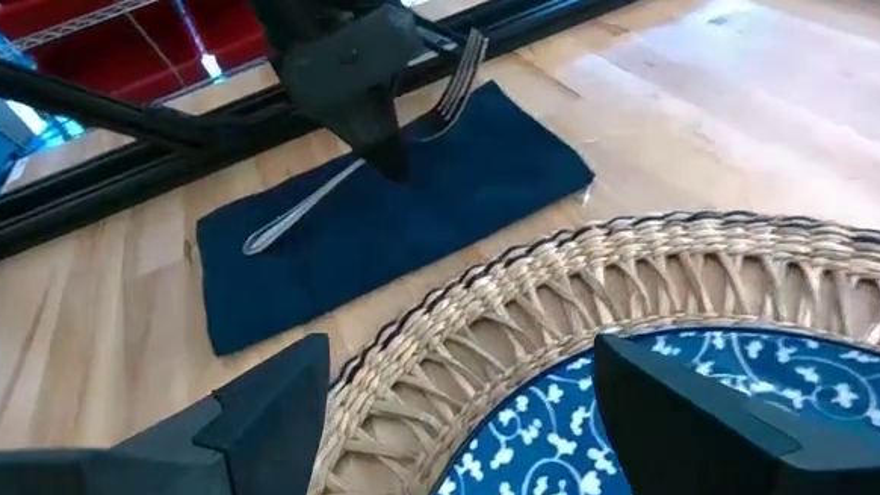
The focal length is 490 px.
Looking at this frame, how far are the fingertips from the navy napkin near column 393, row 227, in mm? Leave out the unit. 197
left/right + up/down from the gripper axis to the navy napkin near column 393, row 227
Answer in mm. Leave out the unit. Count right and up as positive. [-30, -23]
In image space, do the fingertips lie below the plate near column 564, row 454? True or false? false
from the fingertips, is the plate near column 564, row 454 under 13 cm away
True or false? true
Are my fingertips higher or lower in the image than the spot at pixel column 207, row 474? higher
